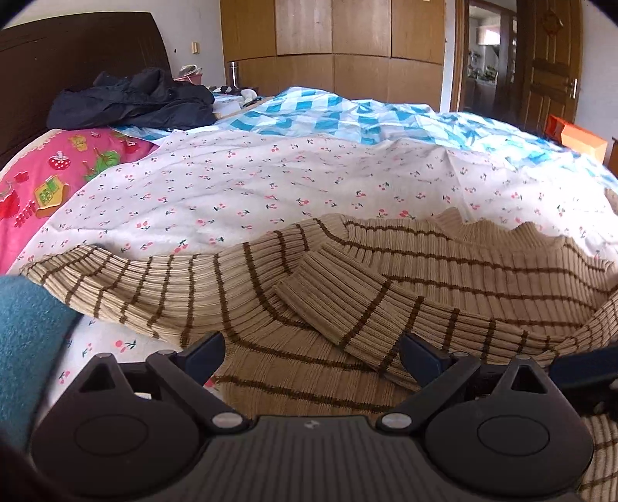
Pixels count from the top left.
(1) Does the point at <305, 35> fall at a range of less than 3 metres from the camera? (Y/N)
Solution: Y
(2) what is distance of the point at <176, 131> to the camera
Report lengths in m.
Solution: roughly 0.563 metres
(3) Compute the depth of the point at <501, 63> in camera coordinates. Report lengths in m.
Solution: roughly 2.719 metres
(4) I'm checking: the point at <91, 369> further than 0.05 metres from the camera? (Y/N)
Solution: Y
